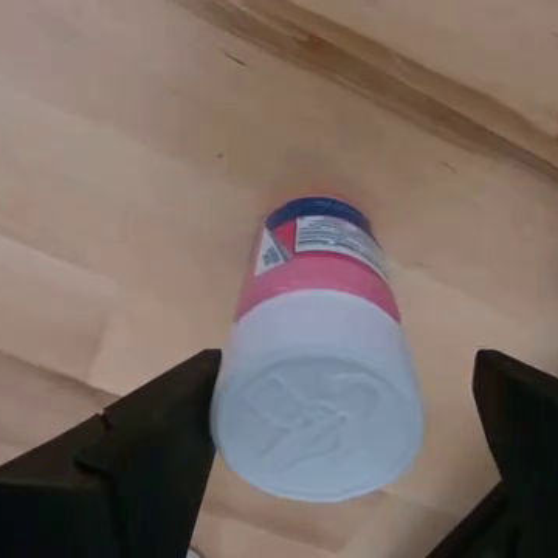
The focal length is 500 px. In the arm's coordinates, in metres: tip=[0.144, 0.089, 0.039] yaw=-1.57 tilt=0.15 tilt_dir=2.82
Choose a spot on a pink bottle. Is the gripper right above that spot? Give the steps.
Pink bottle: pixel (320, 349)
Spot straight below the gripper: (355, 367)
Error right in the picture ≈ -0.008 m
Error up in the picture ≈ 0.023 m
Picture right, in the arm's axes = (cos(yaw), sin(yaw)) = (cos(-1.57), sin(-1.57)) = (0.001, -1.000)
Picture up, in the arm's axes = (-sin(yaw), cos(yaw)) = (1.000, 0.001)
Move = error right × picture right + error up × picture up = -0.008 × (0.001, -1.000) + 0.023 × (1.000, 0.001) = (0.023, 0.008) m
Target = tip + move = (0.144, 0.089) + (0.023, 0.008) = (0.167, 0.097) m
Distance to move = √(0.023² + 0.008²) = 0.024 m
Lined up (within 0.02 m)? 0.024 ≥ 0.02, so no
